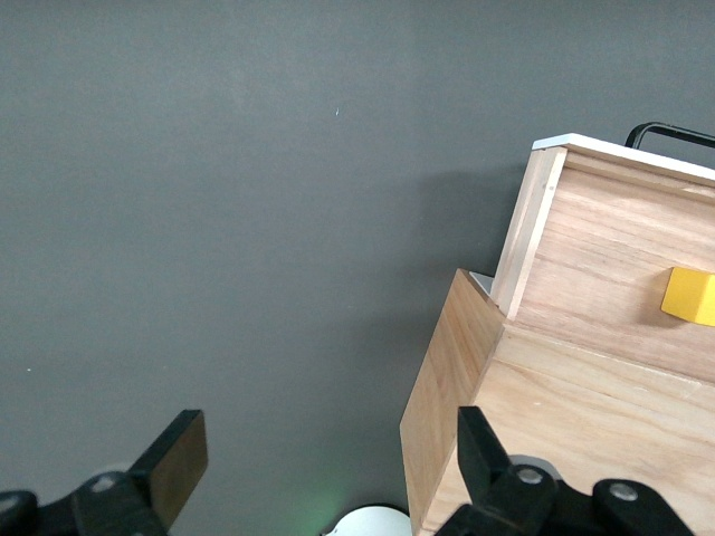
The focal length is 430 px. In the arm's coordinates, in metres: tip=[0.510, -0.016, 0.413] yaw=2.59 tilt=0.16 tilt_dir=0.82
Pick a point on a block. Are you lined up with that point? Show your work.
Block: pixel (688, 296)
Going straight down, the gripper lands at: (362, 243)
Gap right in the image ≈ 0.324 m
Gap up in the image ≈ -0.028 m
Image right, in the arm's axes = (cos(yaw), sin(yaw)) = (cos(2.59), sin(2.59)) = (-0.852, 0.524)
Image up, in the arm's axes = (-sin(yaw), cos(yaw)) = (-0.524, -0.852)
Move = gap right · image right + gap up · image up = 0.324 · (-0.852, 0.524) + (-0.028) · (-0.524, -0.852) = (-0.261, 0.194) m
Goal = tip + move = (0.510, -0.016) + (-0.261, 0.194) = (0.249, 0.178) m
Length of the move = √((-0.261)² + 0.194²) = 0.325 m
Lined up (within 0.02 m)? 0.325 ≥ 0.02, so no
